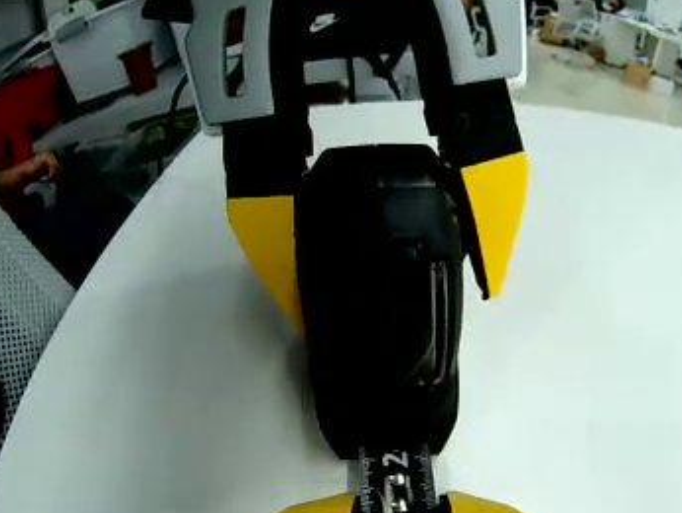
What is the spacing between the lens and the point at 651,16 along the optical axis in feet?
10.721

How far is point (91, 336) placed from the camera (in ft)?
0.656

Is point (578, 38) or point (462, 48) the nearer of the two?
point (462, 48)

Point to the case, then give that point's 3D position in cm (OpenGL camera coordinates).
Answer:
[379,291], at (0.9, -0.8, -10.2)

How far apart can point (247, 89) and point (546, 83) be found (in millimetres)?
3178

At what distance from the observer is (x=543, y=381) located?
148 mm

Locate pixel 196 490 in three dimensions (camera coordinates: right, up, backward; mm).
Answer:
(-56, -84, -130)

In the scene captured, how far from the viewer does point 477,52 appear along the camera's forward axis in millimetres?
103

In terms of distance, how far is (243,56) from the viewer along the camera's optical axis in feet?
0.365

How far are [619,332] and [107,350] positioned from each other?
254 mm

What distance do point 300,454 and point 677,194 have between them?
329 millimetres

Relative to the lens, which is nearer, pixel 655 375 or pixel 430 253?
pixel 430 253

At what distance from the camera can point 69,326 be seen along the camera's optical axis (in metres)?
0.209

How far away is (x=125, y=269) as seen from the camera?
0.800ft

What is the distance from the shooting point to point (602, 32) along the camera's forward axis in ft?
9.962

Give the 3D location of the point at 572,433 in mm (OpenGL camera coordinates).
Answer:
(85, -65, -128)

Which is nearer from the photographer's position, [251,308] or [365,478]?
[365,478]
